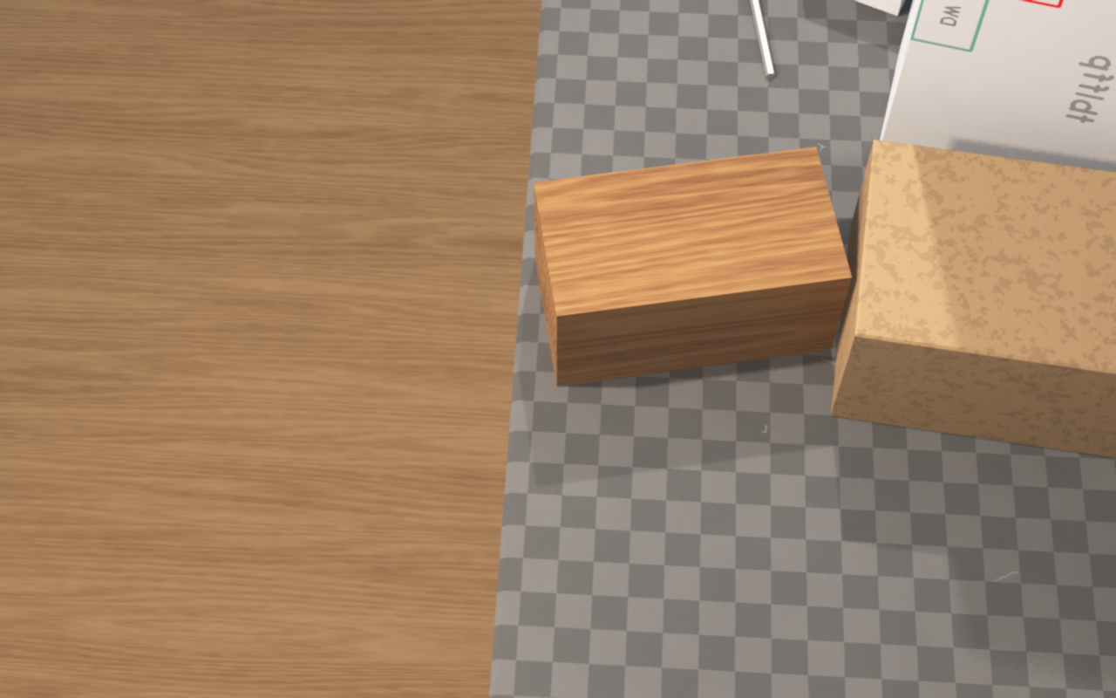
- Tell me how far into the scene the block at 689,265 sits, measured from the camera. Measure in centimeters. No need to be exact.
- Around 56 cm.
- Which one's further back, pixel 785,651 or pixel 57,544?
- Pixel 57,544 is farther.
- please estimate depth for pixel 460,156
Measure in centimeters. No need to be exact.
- 175 cm from the camera.
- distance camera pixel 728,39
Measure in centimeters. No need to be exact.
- It's 67 cm away.
